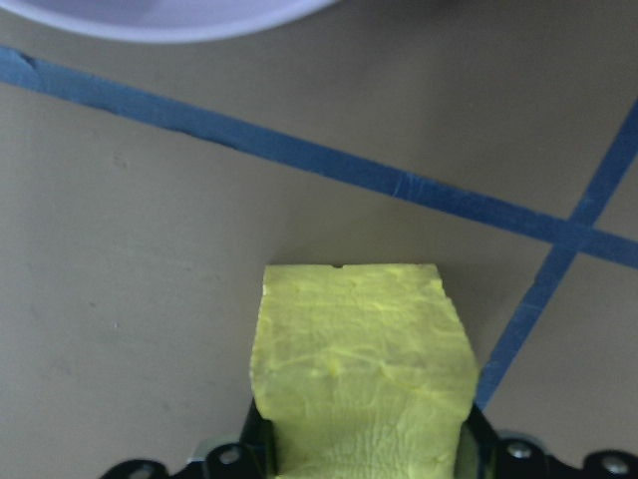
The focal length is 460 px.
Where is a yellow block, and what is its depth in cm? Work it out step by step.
Position in the image: (364, 373)
Edge pixels: (251, 371), (477, 371)
Size in pixels = 477 - 251 = 226 px
Actual size ≈ 5.9 cm
Depth = focal length * actual size / size in pixels = 460 * 5.9 / 226 = 12.0 cm
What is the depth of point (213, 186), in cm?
15.7
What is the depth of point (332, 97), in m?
0.145
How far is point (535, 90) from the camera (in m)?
0.143
